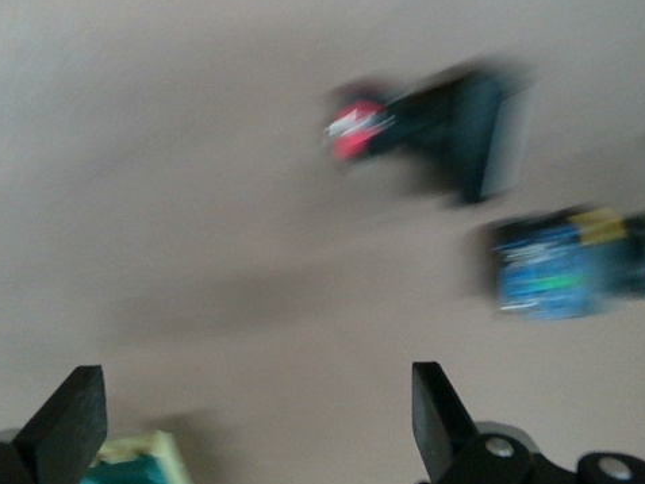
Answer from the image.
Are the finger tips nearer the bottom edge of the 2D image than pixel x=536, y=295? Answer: yes
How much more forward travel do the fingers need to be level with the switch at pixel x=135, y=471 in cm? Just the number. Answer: 8.3
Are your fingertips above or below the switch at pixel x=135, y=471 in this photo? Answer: above
